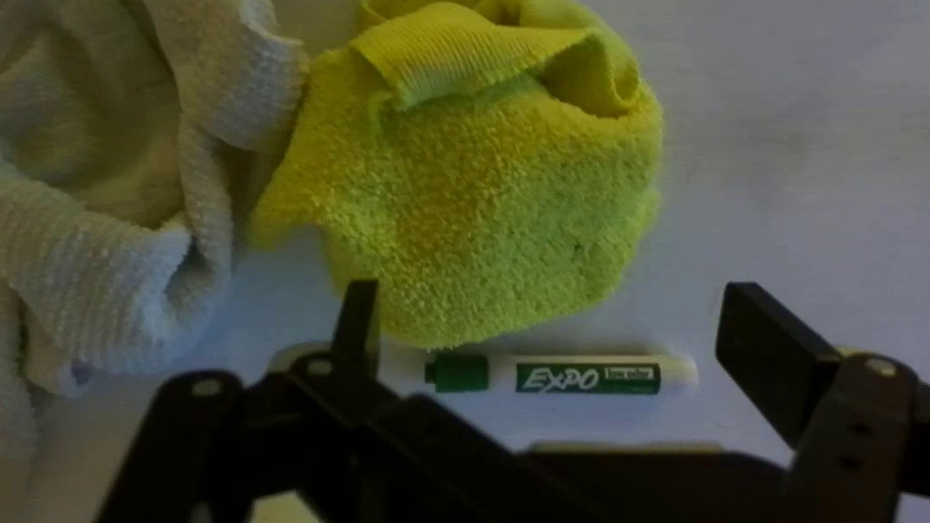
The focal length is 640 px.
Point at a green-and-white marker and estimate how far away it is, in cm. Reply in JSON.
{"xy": [586, 375], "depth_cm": 28.5}
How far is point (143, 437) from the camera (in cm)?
9.5
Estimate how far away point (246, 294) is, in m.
0.287
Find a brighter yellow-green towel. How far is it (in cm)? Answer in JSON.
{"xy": [480, 186], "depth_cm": 20.8}
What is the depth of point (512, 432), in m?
0.303
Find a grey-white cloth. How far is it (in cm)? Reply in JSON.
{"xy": [107, 272], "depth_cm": 22.0}
